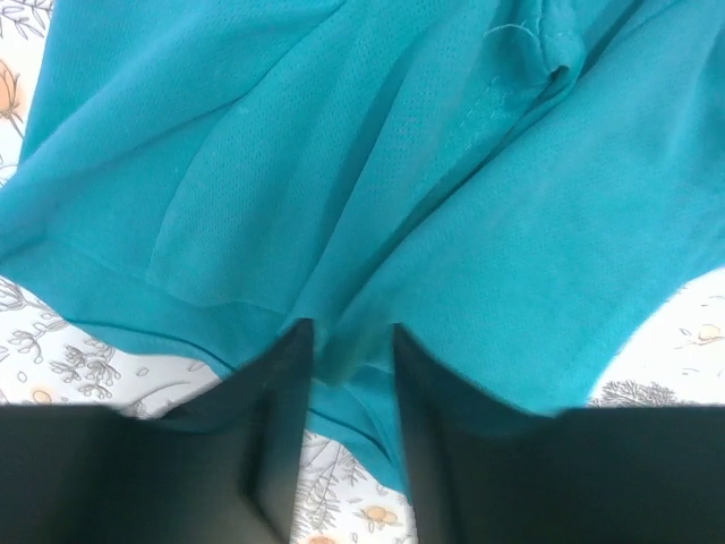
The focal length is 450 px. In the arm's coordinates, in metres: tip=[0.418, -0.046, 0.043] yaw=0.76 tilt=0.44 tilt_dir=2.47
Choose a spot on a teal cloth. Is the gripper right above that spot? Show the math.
Teal cloth: at (484, 175)
Going straight down, the gripper lands at: (350, 320)
Gap right in the image ≈ 0.041 m
Gap up in the image ≈ 0.049 m
Image right, in the arm's axes = (cos(yaw), sin(yaw)) = (cos(0.76), sin(0.76)) = (0.725, 0.689)
Image up, in the arm's axes = (-sin(yaw), cos(yaw)) = (-0.689, 0.725)
Move = gap right × image right + gap up × image up = 0.041 × (0.725, 0.689) + 0.049 × (-0.689, 0.725) = (-0.004, 0.064) m
Goal = tip + move = (0.418, -0.046) + (-0.004, 0.064) = (0.414, 0.018) m
Length of the move = √((-0.004)² + 0.064²) = 0.064 m
Lined up (within 0.02 m)? 0.064 ≥ 0.02, so no
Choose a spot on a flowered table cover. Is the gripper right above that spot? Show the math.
Flowered table cover: at (671, 363)
Going straight down, the gripper lands at: (350, 320)
Gap right in the image ≈ 0.130 m
Gap up in the image ≈ -0.030 m
Image right, in the arm's axes = (cos(yaw), sin(yaw)) = (cos(0.76), sin(0.76)) = (0.725, 0.689)
Image up, in the arm's axes = (-sin(yaw), cos(yaw)) = (-0.689, 0.725)
Move = gap right × image right + gap up × image up = 0.130 × (0.725, 0.689) + (-0.030) × (-0.689, 0.725) = (0.115, 0.068) m
Goal = tip + move = (0.418, -0.046) + (0.115, 0.068) = (0.533, 0.022) m
Length of the move = √(0.115² + 0.068²) = 0.134 m
Lined up (within 0.02 m)? 0.134 ≥ 0.02, so no
